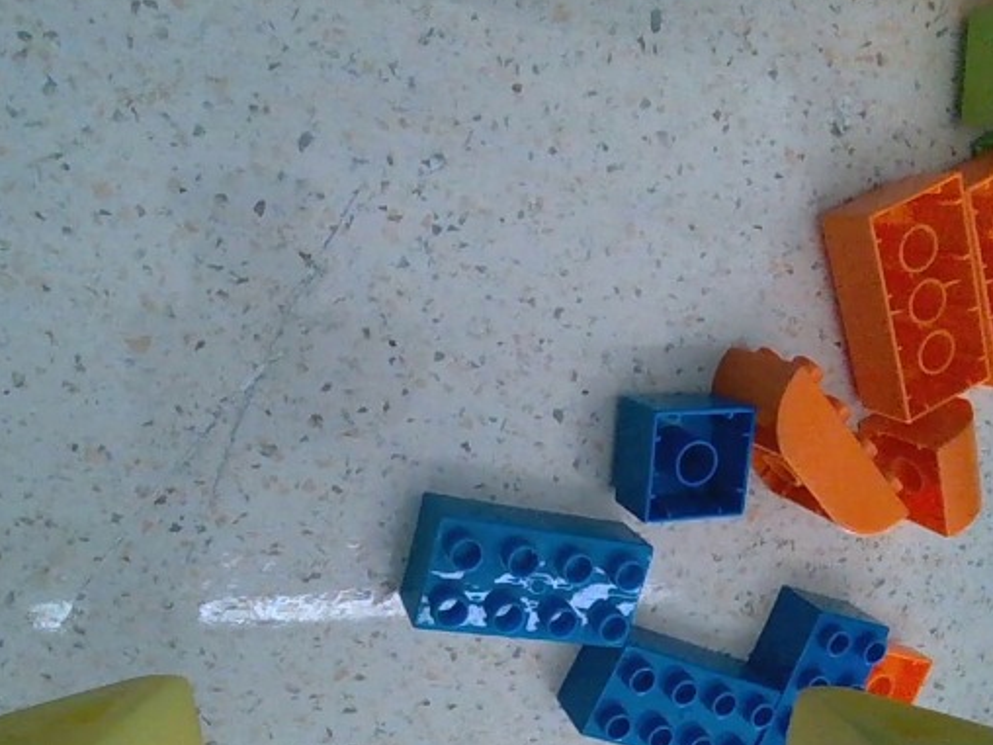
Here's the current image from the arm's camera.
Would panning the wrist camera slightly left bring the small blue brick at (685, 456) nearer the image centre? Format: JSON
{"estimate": "no"}
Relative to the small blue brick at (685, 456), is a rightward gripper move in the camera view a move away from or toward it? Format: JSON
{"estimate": "toward"}
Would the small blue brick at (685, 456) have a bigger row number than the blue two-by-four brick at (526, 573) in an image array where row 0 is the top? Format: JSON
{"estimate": "no"}
